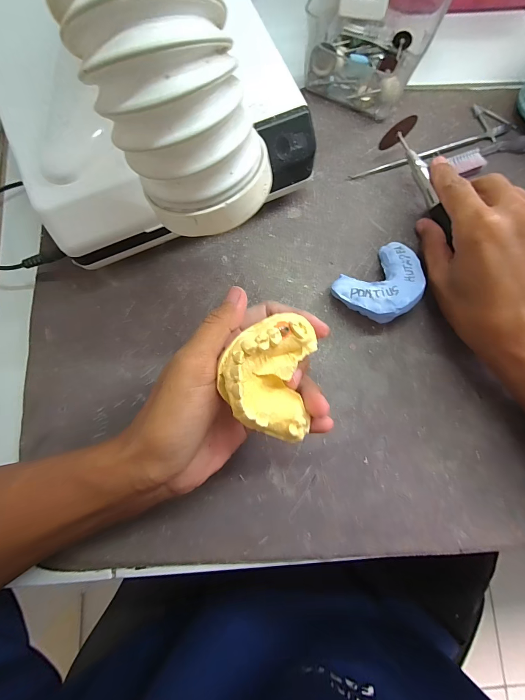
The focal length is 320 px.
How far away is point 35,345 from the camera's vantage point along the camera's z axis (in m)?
0.251

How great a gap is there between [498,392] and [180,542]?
0.266 meters

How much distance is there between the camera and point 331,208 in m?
0.270

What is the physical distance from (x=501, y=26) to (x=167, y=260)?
406 millimetres

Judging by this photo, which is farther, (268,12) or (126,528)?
(268,12)

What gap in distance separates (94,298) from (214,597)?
30.3 cm

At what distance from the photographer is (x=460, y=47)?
31.3 centimetres

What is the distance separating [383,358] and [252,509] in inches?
5.99

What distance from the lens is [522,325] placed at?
196 millimetres

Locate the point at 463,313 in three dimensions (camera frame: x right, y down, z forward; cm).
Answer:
(13.8, -2.5, 21.6)

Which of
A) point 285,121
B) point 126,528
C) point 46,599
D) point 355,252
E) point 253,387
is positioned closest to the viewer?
point 253,387

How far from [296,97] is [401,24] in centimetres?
16.9

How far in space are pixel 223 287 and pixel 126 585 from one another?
1.151 feet

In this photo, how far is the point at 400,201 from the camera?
27.1 cm

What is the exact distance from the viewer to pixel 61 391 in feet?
0.807

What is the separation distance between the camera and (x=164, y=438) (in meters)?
0.162

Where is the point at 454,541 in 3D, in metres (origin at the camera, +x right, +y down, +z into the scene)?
(0.141, 0.140, 0.236)

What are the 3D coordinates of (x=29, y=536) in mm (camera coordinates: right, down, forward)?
(-133, 105, 187)

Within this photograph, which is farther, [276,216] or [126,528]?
[276,216]

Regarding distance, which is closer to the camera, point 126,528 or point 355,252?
point 126,528

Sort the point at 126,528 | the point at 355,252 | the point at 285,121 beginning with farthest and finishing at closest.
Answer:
the point at 355,252
the point at 126,528
the point at 285,121

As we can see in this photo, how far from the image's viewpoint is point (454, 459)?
0.243 metres

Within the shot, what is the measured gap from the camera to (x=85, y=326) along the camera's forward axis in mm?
253
